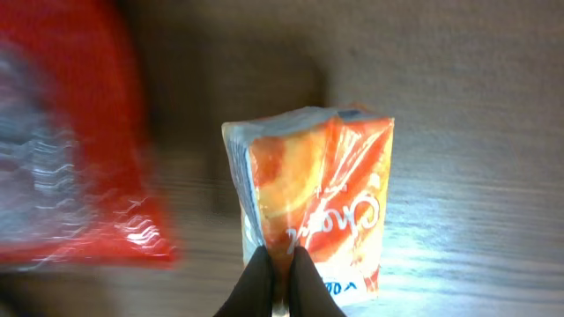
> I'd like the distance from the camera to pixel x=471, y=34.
I'd say 112 mm.
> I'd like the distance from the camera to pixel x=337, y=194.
I'd say 88 mm.
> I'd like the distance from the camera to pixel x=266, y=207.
I'd say 77 mm.
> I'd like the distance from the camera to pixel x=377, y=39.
I'd say 111 mm.
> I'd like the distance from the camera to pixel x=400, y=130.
I'd say 124 mm.
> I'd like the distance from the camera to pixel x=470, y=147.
I'd say 128 mm.
